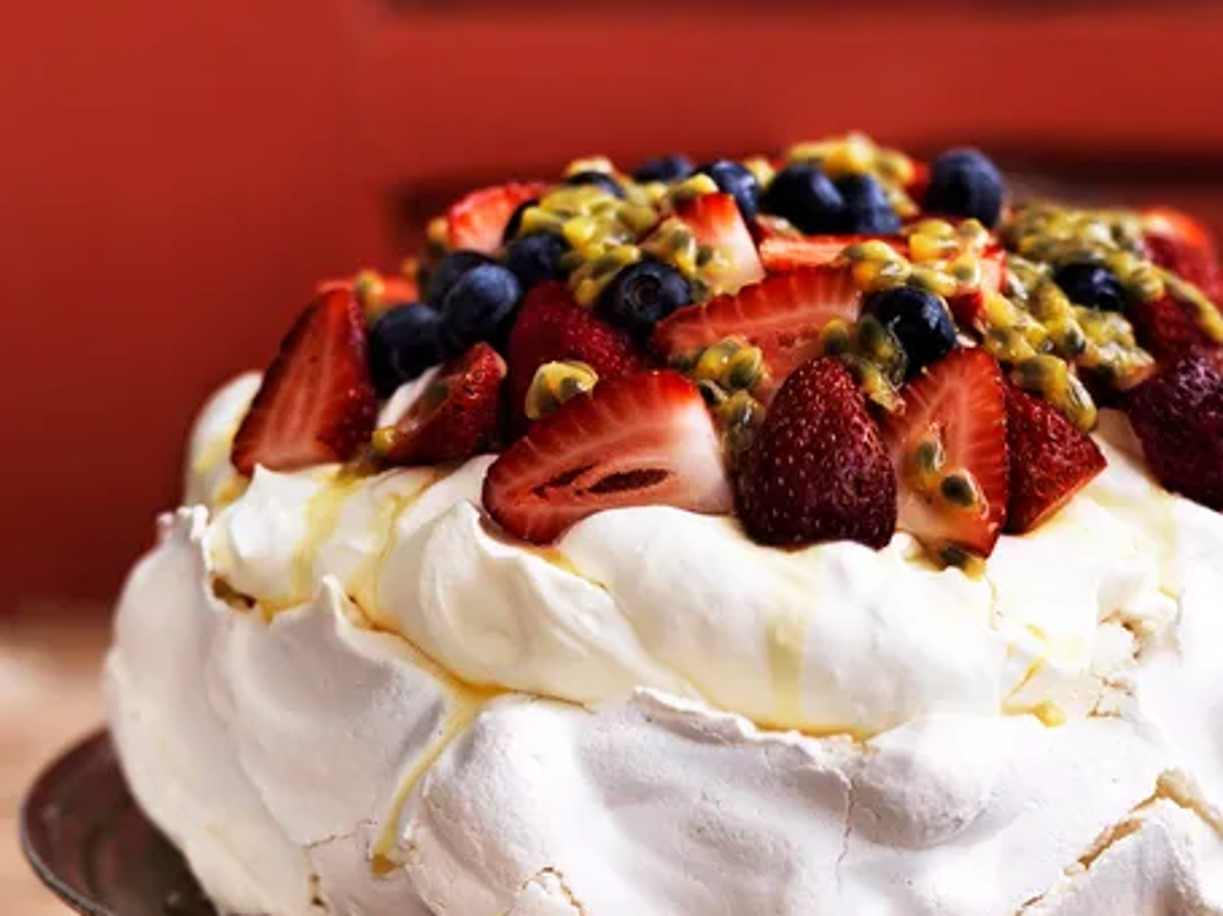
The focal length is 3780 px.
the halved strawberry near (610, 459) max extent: 45 mm
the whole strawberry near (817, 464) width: 27 mm
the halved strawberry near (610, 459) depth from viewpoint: 702 mm
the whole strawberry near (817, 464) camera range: 692 mm
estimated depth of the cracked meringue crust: 692 mm
